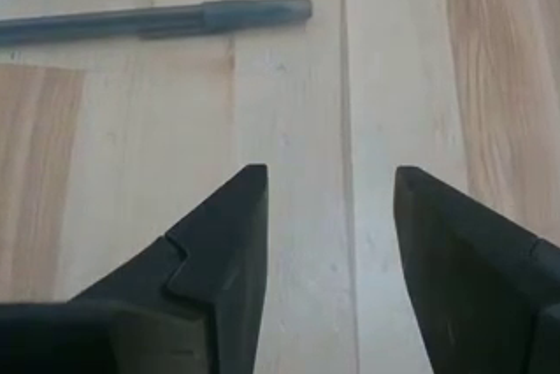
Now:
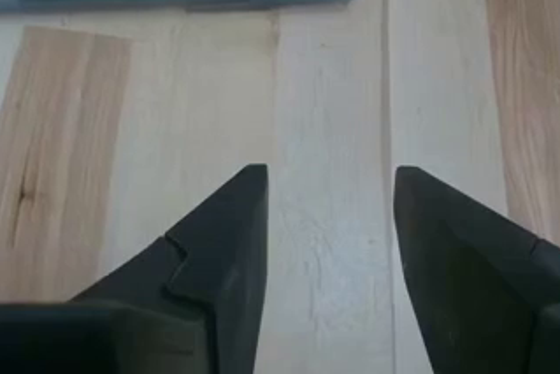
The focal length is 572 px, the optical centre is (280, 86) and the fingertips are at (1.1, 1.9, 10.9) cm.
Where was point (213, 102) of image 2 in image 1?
[168, 131]
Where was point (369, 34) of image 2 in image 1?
[328, 53]
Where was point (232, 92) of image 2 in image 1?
[188, 119]
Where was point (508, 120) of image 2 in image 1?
[472, 133]
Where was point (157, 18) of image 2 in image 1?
[109, 47]
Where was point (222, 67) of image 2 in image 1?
[177, 94]
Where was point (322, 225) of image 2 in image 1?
[283, 253]
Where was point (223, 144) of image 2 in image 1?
[180, 172]
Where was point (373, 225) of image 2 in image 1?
[334, 250]
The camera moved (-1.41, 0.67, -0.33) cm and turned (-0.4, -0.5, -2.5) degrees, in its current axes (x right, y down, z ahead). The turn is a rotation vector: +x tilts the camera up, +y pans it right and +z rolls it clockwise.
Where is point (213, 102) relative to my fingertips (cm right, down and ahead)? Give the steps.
Same point in image 1: (168, 131)
Lens distortion: small
Corrected for the turn = (168, 131) rotated by (0.4, 0.5, 2.5) degrees = (171, 122)
Parallax in x = 171 - 213 = -42 px
Pixels from centre = 171 - 280 = -109 px
Depth = (focal length × move right - pixels from centre × move ahead) / parallax = (572 × (-1.41) - (-109) × (-0.33)) / (-42) = (-806.52 - 35.97) / (-42) = -842.49 / (-42) = 20.1 cm
Right of the camera = (x - centre x) × depth / focal length = (213 - 280) × 20.1 / 572 = -2.4 cm
Down from the camera = (y - centre y) × depth / focal length = (102 - 86) × 20.1 / 572 = 0.6 cm
Offset = (right, down, depth) - fingertips = (-2.4, 0.6, 20.1) - (1.1, 1.9, 10.9) = (-3.5, -1.3, 9.2) cm
Is that point where the fingertips would close? no
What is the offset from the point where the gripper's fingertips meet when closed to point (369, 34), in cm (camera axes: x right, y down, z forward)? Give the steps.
Same point in image 1: (328, 53)
Lens distortion: small
Corrected for the turn = (328, 53) rotated by (0.4, 0.5, 2.5) degrees = (335, 51)
Parallax in x = 335 - 369 = -34 px
Pixels from centre = 335 - 280 = 55 px
Depth = (focal length × move right - pixels from centre × move ahead) / parallax = (572 × (-1.41) - 55 × (-0.33)) / (-34) = (-806.52 - (-18.15)) / (-34) = -788.37 / (-34) = 23.2 cm
Right of the camera = (x - centre x) × depth / focal length = (369 - 280) × 23.2 / 572 = 3.6 cm
Down from the camera = (y - centre y) × depth / focal length = (34 - 86) × 23.2 / 572 = -2.1 cm
Offset = (right, down, depth) - fingertips = (3.6, -2.1, 23.2) - (1.1, 1.9, 10.9) = (2.5, -4.0, 12.3) cm
Is that point where the fingertips would close? no
